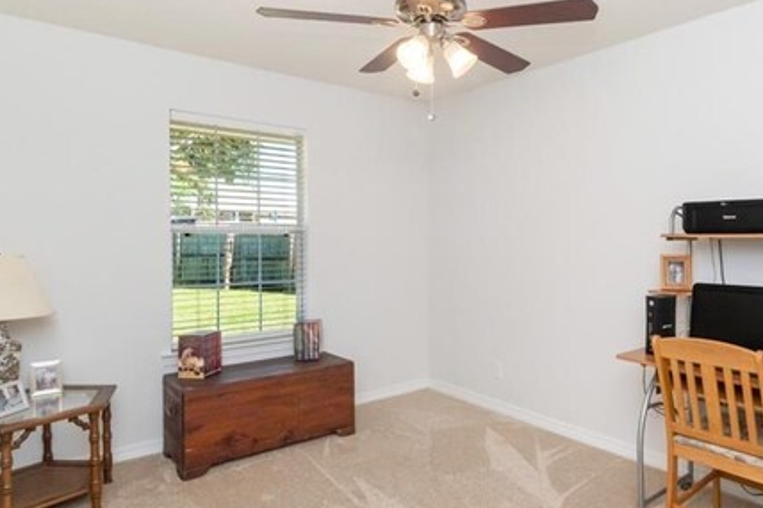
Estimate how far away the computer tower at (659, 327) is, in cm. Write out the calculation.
Edge pixels: (652, 292), (652, 354)
Real size: about 30.9 cm
Apparent size = 354 - 292 = 62 px
Focal length: about 560 px
Distance from the camera = focal length * real size / apparent size = 560 * 30.9 / 62 = 279.1 cm
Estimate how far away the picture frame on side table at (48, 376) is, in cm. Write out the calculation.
Edge pixels: (46, 360), (46, 396)
Real size: about 17.9 cm
Apparent size = 396 - 360 = 36 px
Distance from the camera = focal length * real size / apparent size = 560 * 17.9 / 36 = 278.4 cm
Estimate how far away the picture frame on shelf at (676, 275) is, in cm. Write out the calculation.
Edge pixels: (676, 253), (676, 292)
Real size: about 20.4 cm
Apparent size = 292 - 253 = 39 px
Distance from the camera = focal length * real size / apparent size = 560 * 20.4 / 39 = 292.9 cm
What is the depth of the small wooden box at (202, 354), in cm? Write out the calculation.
Edge pixels: (199, 332), (199, 378)
Real size: about 27.2 cm
Apparent size = 378 - 332 = 46 px
Distance from the camera = focal length * real size / apparent size = 560 * 27.2 / 46 = 331.1 cm
